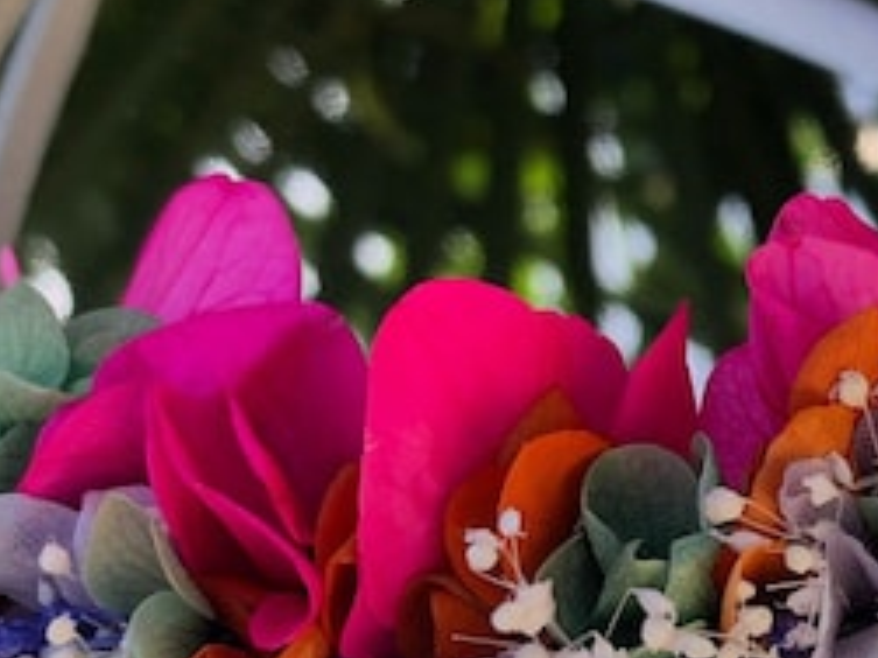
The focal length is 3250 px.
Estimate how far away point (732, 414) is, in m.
0.261
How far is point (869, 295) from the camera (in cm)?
25.7
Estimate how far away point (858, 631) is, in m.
0.242
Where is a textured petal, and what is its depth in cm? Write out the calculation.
Pixel: (456, 425)
Edge pixels: (348, 652), (529, 306)
Size in pixels = √((529 - 348)² + (652 - 306)²) = 390 px
Actual size ≈ 3.0 cm
Distance from the camera = focal length · actual size / size in pixels = 3250 · 3.0 / 390 = 25.0 cm
